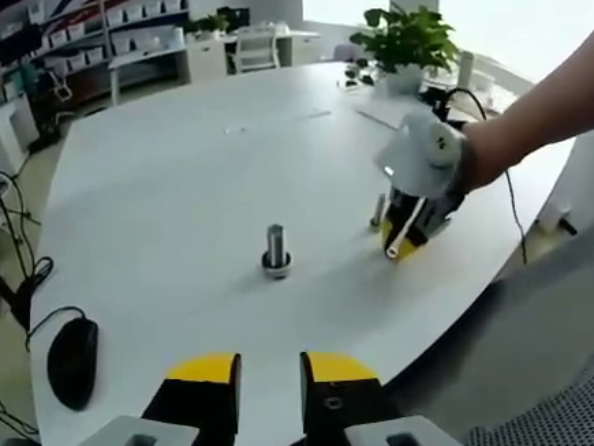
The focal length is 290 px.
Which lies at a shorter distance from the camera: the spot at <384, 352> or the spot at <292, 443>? The spot at <292, 443>.
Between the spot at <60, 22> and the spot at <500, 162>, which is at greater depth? The spot at <60, 22>.
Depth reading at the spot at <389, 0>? 2563 millimetres.
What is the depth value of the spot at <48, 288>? 302 millimetres.
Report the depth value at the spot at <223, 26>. 2865 millimetres.
